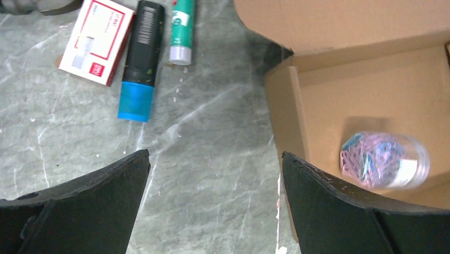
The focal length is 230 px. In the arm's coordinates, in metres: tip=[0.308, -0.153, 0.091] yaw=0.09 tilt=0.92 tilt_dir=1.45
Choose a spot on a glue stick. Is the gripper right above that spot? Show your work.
Glue stick: pixel (180, 57)
Going straight down, the gripper lands at: (197, 146)
Offset right in the picture ≈ -0.019 m
Offset up in the picture ≈ 0.079 m
Picture right, in the arm's axes = (cos(yaw), sin(yaw)) = (cos(0.09), sin(0.09)) = (0.996, 0.090)
Picture up, in the arm's axes = (-sin(yaw), cos(yaw)) = (-0.090, 0.996)
Move = offset right * picture right + offset up * picture up = -0.019 * (0.996, 0.090) + 0.079 * (-0.090, 0.996) = (-0.026, 0.077) m
New position = tip + move = (0.308, -0.153) + (-0.026, 0.077) = (0.282, -0.076) m
Distance to move = sqrt((-0.026)^2 + 0.077^2) = 0.081 m
Lined up (within 0.02 m)? 0.081 >= 0.02, so no
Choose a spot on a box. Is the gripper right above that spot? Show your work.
Box: pixel (97, 41)
Going straight down, the gripper lands at: (197, 146)
Offset right in the picture ≈ -0.086 m
Offset up in the picture ≈ 0.089 m
Picture right, in the arm's axes = (cos(yaw), sin(yaw)) = (cos(0.09), sin(0.09)) = (0.996, 0.090)
Picture up, in the arm's axes = (-sin(yaw), cos(yaw)) = (-0.090, 0.996)
Move = offset right * picture right + offset up * picture up = -0.086 * (0.996, 0.090) + 0.089 * (-0.090, 0.996) = (-0.094, 0.081) m
New position = tip + move = (0.308, -0.153) + (-0.094, 0.081) = (0.214, -0.072) m
Distance to move = sqrt((-0.094)^2 + 0.081^2) = 0.124 m
Lined up (within 0.02 m)? 0.124 >= 0.02, so no
